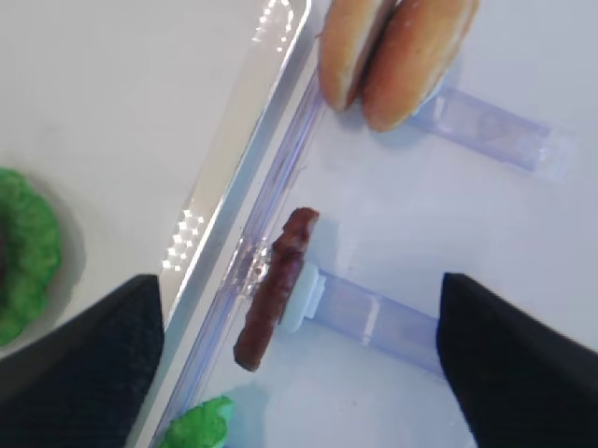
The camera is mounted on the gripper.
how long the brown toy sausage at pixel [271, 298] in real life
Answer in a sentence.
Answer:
The longest visible dimension of the brown toy sausage at pixel [271, 298] is 0.086 metres.
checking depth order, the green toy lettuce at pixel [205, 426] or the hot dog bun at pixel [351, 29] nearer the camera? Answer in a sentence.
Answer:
Checking the green toy lettuce at pixel [205, 426] against the hot dog bun at pixel [351, 29], the one with less depth is the hot dog bun.
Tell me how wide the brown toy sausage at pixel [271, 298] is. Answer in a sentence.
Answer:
To fit around the brown toy sausage at pixel [271, 298], the fingers should spread 0.014 metres.
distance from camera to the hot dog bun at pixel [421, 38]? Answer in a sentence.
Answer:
Looking through the camera, the hot dog bun at pixel [421, 38] is about 0.226 metres away.
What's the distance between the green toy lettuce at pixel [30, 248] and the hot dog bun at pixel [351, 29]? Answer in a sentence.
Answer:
The Euclidean distance from the green toy lettuce at pixel [30, 248] to the hot dog bun at pixel [351, 29] measures 0.229 metres.
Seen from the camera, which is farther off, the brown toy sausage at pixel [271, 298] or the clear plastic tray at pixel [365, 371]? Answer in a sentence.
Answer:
Given the brown toy sausage at pixel [271, 298] and the clear plastic tray at pixel [365, 371], the farther one from the lens is the clear plastic tray.
